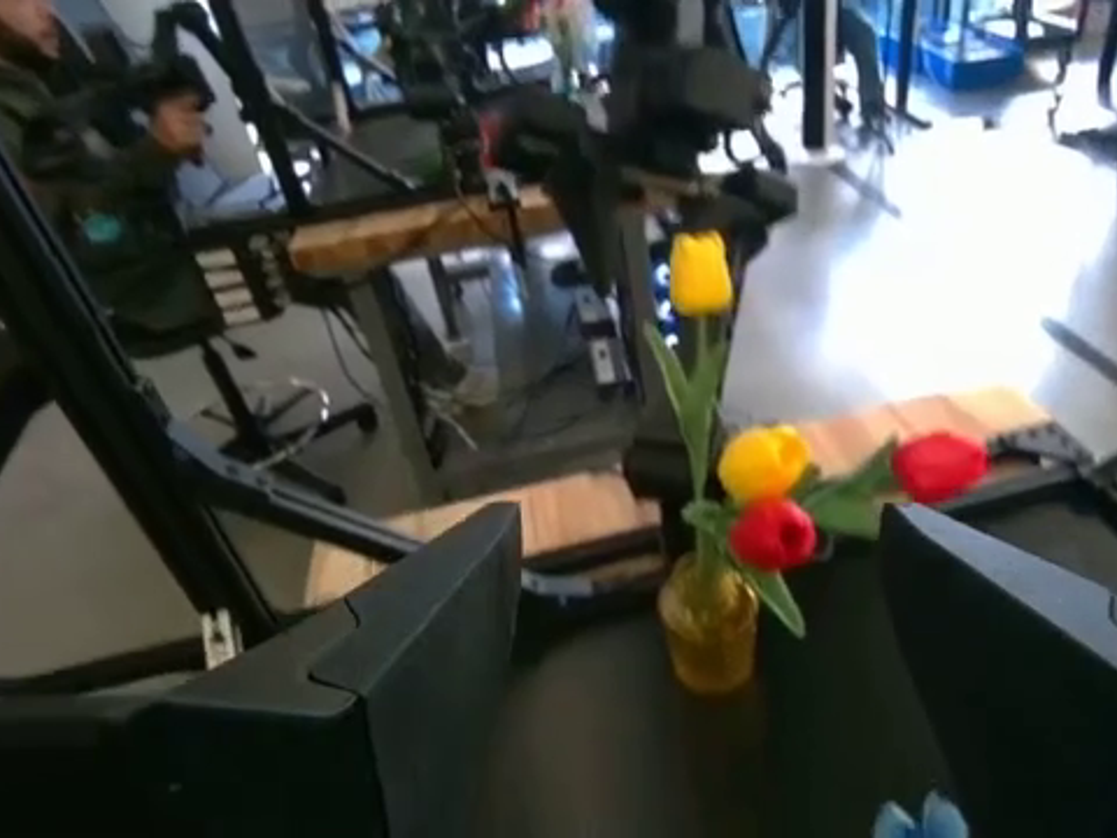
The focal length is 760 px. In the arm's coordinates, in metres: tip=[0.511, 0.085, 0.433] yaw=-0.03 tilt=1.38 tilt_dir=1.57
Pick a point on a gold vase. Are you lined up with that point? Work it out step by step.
Gold vase: at (708, 629)
Where the gripper would land if it went straight down: below the image
Offset right in the image ~ -0.013 m
Offset up in the image ~ 0.294 m
Image right, in the arm's axes = (cos(yaw), sin(yaw)) = (cos(-0.03), sin(-0.03)) = (1.000, -0.030)
Image up, in the arm's axes = (-sin(yaw), cos(yaw)) = (0.030, 1.000)
Move = offset right * image right + offset up * image up = -0.013 * (1.000, -0.030) + 0.294 * (0.030, 1.000) = (-0.004, 0.294) m
New position = tip + move = (0.511, 0.085) + (-0.004, 0.294) = (0.507, 0.379) m
Length of the move = sqrt((-0.004)**2 + 0.294**2) = 0.294 m
Lined up (within 0.02 m)? 0.294 >= 0.02, so no
